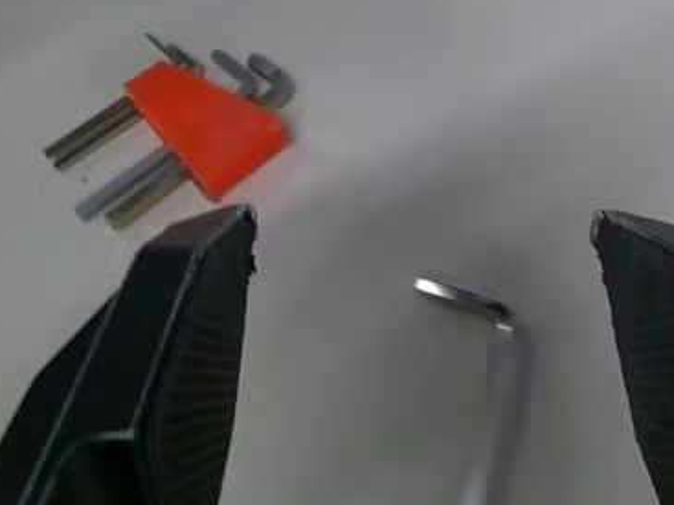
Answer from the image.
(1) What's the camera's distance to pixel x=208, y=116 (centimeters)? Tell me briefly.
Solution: Pixel x=208, y=116 sits 20.2 cm from the camera.
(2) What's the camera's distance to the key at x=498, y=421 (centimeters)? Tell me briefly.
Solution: The key at x=498, y=421 sits 15.9 cm from the camera.
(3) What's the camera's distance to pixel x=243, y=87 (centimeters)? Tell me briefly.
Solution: Pixel x=243, y=87 sits 21.3 cm from the camera.
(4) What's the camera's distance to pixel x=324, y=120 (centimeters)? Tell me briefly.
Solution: Pixel x=324, y=120 sits 20.9 cm from the camera.
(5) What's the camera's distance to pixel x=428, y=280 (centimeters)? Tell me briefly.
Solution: Pixel x=428, y=280 sits 17.8 cm from the camera.
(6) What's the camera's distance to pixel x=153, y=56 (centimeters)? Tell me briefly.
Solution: Pixel x=153, y=56 sits 22.4 cm from the camera.
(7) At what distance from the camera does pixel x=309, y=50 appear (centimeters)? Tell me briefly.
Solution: The distance between the lens and pixel x=309, y=50 is 22.2 cm.
